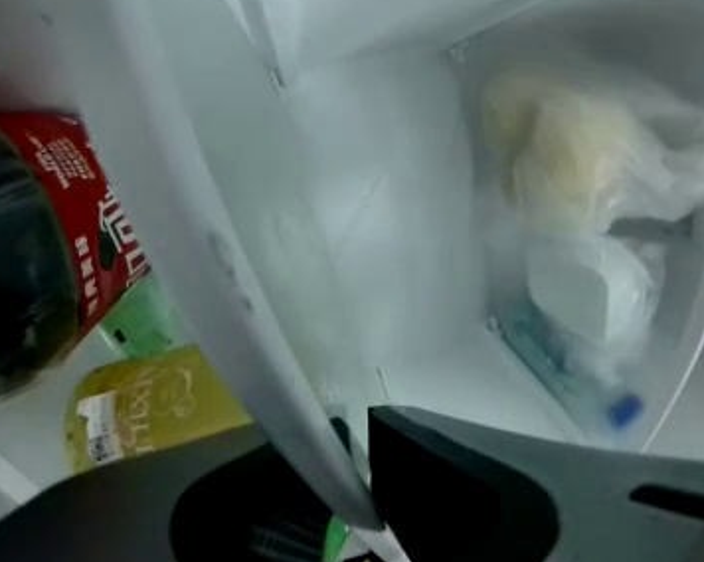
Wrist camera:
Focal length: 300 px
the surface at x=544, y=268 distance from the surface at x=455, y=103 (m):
0.207
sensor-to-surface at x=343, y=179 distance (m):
0.318
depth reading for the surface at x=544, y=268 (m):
0.270
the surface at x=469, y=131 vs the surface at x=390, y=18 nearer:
surface at x=390, y=18
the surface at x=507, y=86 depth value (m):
0.227
